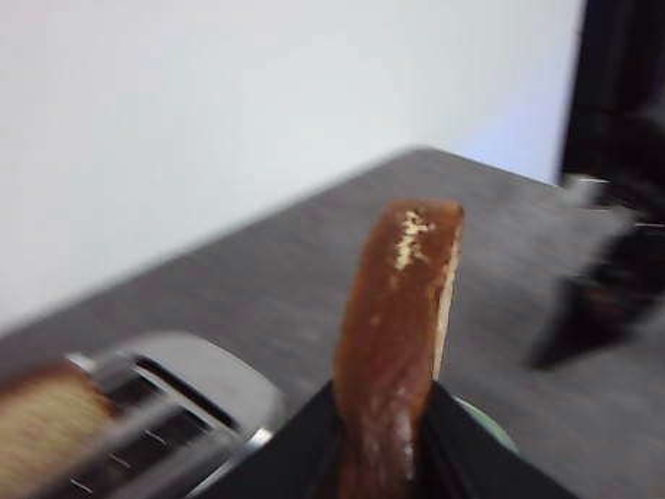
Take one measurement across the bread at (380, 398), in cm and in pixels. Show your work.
Real size ≈ 1.4 cm
Endpoints: (335, 392), (425, 405)
Size in the image = sqrt((425 - 335)^2 + (405 - 392)^2) = 91 px
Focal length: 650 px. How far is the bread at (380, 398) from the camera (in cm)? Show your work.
Distance from the camera = focal length * real size / size in the image = 650 * 1.4 / 91 = 10.0 cm
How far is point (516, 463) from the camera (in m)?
0.091
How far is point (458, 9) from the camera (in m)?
1.223
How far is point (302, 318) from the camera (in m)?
0.807
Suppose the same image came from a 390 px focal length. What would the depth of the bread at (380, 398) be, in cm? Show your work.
Distance from the camera = focal length * real size / size in the image = 390 * 1.4 / 91 = 6.0 cm
